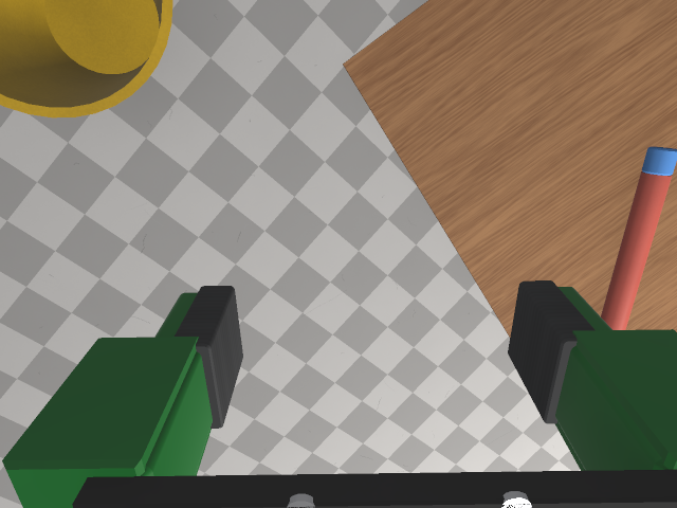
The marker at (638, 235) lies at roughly 27.9 cm from the camera.
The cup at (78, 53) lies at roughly 19.8 cm from the camera.
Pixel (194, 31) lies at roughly 20.8 cm from the camera.
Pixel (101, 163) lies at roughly 21.8 cm from the camera.
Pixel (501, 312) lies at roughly 29.3 cm from the camera.
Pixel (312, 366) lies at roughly 27.9 cm from the camera.
